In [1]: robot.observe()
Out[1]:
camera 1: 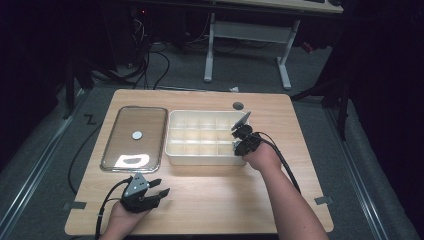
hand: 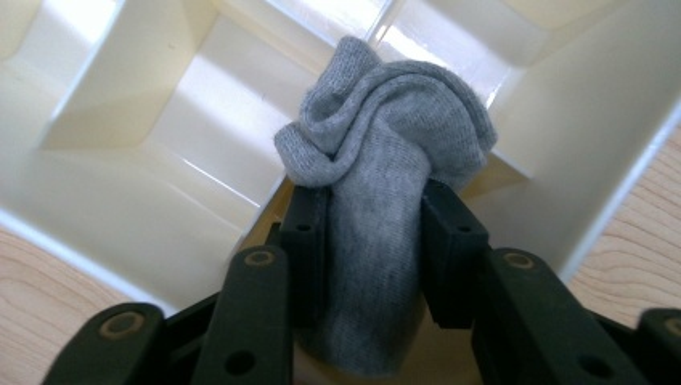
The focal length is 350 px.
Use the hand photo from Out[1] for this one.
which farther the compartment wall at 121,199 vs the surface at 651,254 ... The surface at 651,254.
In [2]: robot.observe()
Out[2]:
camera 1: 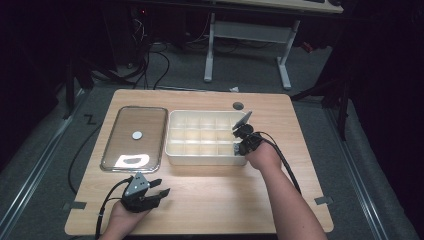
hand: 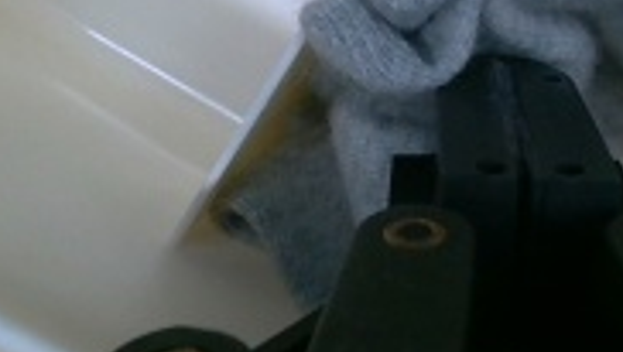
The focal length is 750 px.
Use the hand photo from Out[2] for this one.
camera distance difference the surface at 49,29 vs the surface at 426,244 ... 8 cm.
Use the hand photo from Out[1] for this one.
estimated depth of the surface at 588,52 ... 10 cm.
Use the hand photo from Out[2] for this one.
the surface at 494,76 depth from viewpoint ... 9 cm.
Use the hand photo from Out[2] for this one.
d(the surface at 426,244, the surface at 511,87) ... 3 cm.
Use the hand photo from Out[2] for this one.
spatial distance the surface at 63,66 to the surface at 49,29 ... 1 cm.
